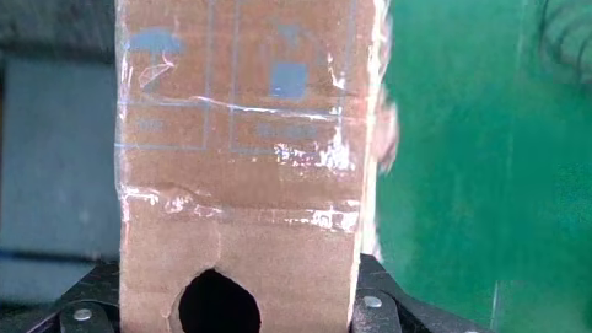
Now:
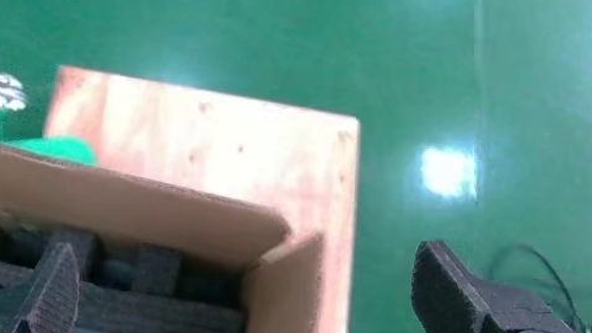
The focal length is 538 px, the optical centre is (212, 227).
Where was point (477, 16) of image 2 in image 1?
out of view
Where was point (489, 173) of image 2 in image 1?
out of view
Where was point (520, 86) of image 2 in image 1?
out of view
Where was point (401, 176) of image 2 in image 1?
out of view
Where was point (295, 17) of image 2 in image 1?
out of view
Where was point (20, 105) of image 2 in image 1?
out of view
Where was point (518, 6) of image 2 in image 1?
out of view
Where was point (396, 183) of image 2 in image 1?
out of view
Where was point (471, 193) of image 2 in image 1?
out of view
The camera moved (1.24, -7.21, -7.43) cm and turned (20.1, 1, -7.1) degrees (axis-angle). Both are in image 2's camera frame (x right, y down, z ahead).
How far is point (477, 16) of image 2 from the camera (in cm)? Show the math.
Same point in image 1: out of view, so can't triangulate
Depth by eye ≈ 61.2 cm
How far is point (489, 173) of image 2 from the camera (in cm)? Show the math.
Same point in image 1: out of view, so can't triangulate
Depth by eye ≈ 58.3 cm
